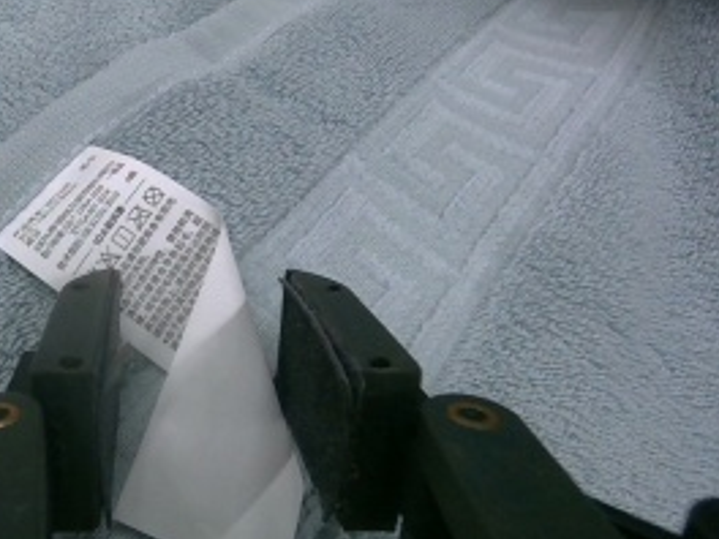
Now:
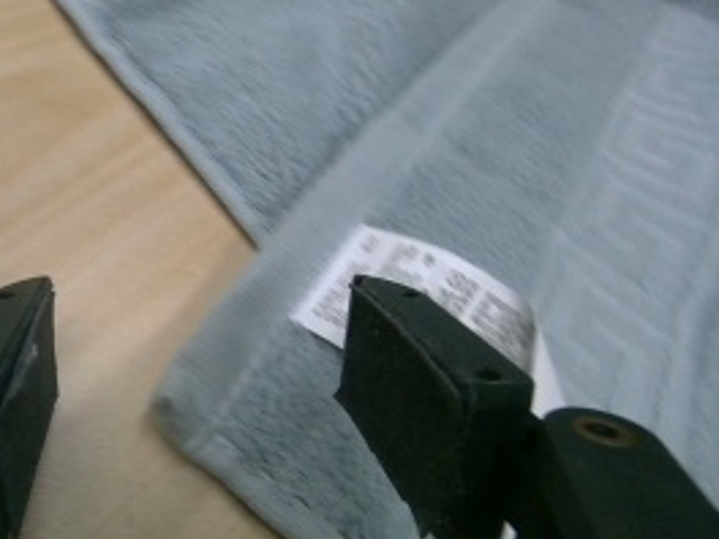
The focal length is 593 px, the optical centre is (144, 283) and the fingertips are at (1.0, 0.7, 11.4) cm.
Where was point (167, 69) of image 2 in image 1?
out of view
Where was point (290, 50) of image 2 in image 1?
out of view
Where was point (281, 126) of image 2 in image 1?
[33, 53]
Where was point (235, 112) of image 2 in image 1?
out of view
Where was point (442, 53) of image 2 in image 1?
out of view
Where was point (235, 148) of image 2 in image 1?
out of view
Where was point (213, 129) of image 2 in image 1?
out of view
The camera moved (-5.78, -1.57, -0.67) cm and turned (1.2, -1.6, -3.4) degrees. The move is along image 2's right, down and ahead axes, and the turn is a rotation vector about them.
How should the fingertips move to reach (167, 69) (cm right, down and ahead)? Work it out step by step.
In image 1: out of view, so can't triangulate
Estimated depth: about 16.7 cm
Right of the camera = (x - centre x) * depth / focal length = (167 - 144) * 16.7 / 593 = 0.6 cm
Down from the camera = (y - centre y) * depth / focal length = (69 - 283) * 16.7 / 593 = -6.0 cm
From the fingertips = (right, down, depth) - fingertips = (0.6, -6.0, 16.7) - (1.0, 0.7, 11.4) = (-0.4, -6.7, 5.3) cm
If I closed now, would that point be between the fingertips? no
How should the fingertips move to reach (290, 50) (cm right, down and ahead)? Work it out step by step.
In image 1: out of view, so can't triangulate
Estimated depth: about 18.6 cm
Right of the camera = (x - centre x) * depth / focal length = (290 - 144) * 18.6 / 593 = 4.6 cm
Down from the camera = (y - centre y) * depth / focal length = (50 - 283) * 18.6 / 593 = -7.3 cm
From the fingertips = (right, down, depth) - fingertips = (4.6, -7.3, 18.6) - (1.0, 0.7, 11.4) = (3.6, -8.0, 7.2) cm
If I closed now, would that point be between the fingertips? no
